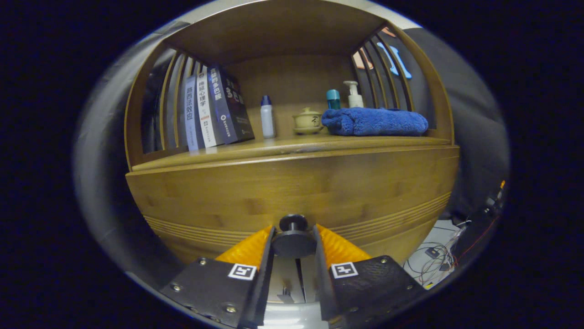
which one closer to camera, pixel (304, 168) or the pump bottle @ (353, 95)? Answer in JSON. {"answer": "pixel (304, 168)"}
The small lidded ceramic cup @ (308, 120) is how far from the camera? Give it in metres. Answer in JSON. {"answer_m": 0.358}
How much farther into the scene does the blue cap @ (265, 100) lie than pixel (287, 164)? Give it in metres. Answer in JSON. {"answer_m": 0.234}
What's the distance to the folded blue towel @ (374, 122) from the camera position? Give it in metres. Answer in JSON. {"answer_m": 0.185}
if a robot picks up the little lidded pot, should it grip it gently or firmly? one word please gently
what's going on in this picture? a gripper with orange-lined jaws is in front of a wooden cabinet, near a dark round knob, with books, bottles, a small lidded pot and a rolled blue towel on the shelf above.
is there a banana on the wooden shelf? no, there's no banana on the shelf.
